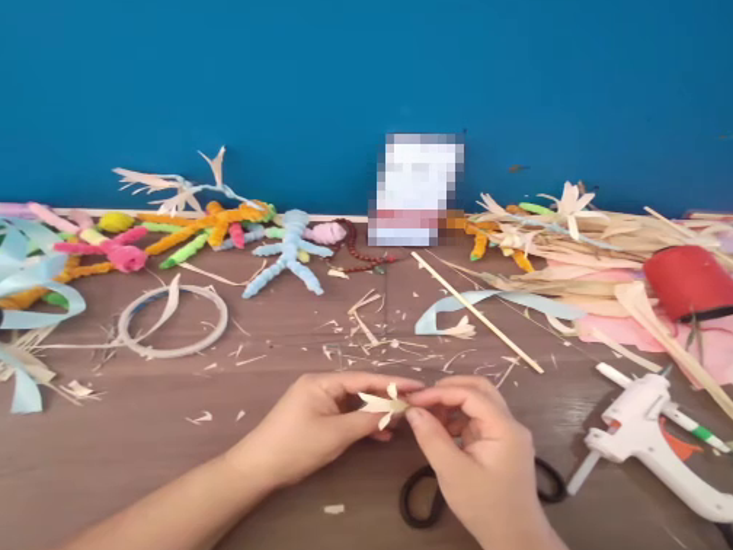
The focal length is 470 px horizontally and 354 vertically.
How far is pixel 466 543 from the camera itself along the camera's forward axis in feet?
1.017

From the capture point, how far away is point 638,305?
18.79 inches

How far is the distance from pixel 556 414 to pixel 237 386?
0.263 m

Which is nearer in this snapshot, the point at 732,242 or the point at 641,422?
the point at 641,422

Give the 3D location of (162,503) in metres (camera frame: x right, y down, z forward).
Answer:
(-0.113, 0.166, 0.271)

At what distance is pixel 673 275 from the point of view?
1.529ft

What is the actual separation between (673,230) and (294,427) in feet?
1.648

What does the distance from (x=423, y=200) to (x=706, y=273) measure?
0.289 m

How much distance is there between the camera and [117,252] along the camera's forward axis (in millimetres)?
419

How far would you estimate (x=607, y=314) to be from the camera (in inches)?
18.71

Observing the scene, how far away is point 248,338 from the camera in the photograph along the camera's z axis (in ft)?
1.337

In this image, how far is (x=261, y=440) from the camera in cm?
29.4

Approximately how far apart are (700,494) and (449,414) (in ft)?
0.665

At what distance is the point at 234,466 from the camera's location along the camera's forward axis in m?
0.287

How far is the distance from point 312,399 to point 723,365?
0.417m

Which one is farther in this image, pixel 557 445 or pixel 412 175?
pixel 412 175

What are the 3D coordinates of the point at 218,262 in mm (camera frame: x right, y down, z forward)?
(-144, -17, 457)

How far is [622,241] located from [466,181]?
0.200 metres

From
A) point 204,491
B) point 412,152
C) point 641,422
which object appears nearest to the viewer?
point 204,491

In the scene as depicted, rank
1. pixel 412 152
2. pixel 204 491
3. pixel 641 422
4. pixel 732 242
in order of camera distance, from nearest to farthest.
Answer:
pixel 204 491, pixel 641 422, pixel 412 152, pixel 732 242

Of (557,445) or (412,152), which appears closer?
(557,445)

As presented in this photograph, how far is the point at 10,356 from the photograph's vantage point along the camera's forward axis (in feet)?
1.163

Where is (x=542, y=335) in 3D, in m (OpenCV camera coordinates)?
(0.168, 0.076, 0.456)
